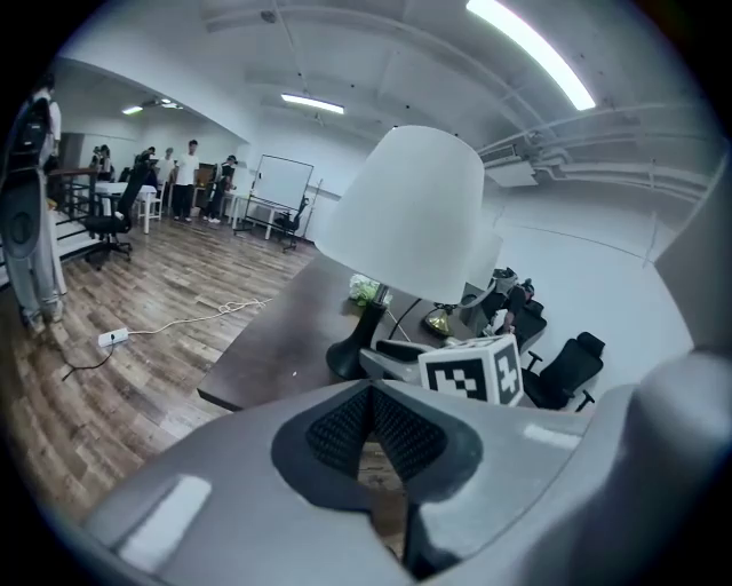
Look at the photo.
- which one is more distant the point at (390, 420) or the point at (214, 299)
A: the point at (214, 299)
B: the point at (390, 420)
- A: the point at (214, 299)
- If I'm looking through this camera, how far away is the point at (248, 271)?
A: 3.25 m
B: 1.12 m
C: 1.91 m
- C: 1.91 m
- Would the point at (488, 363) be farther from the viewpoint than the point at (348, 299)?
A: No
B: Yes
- A: No
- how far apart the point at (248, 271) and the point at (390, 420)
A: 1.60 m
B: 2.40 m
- B: 2.40 m
